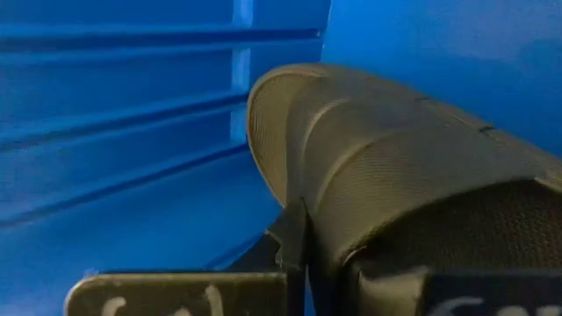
Operator: what's the real distance the surface at (507, 87) to the surface at (132, 245)
Tell me briefly.
Robot: It's about 18.5 cm.
Operator: What is the Euclidean distance between the surface at (147, 69) and the surface at (360, 215)? Tell me briefly.
Robot: About 9.1 cm, straight-line.
Operator: In terms of distance to the camera, which is greater: the surface at (360, 215) or the surface at (132, 245)? Tell me briefly.
Robot: the surface at (132, 245)
Operator: Depth of the surface at (426, 137) from the viewer? Tell me briefly.
Robot: About 9.1 cm from the camera.
Operator: Has the surface at (71, 116) got more than 5 cm of space between it and the camera? True or false?
Robot: True
Operator: The surface at (507, 87) is how far from the camera? Tell me briefly.
Robot: Its depth is about 12.6 cm.
Operator: Between the surface at (485, 88) and the surface at (147, 69), which is at greater depth? Tell me briefly.
Robot: The surface at (485, 88), by depth.
Operator: So how far is the surface at (426, 137) from the surface at (71, 116)? Tell me briefly.
Robot: Somewhere around 11.9 cm.
